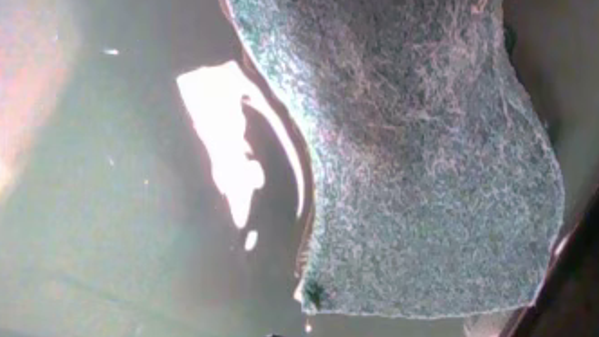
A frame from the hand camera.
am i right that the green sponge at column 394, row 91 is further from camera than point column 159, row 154 Nope
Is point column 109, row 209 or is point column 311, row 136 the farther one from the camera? Point column 109, row 209
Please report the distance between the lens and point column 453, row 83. 126 mm
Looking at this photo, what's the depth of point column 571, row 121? 158 mm
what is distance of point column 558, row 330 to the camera 168 mm
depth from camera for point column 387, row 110 130 mm
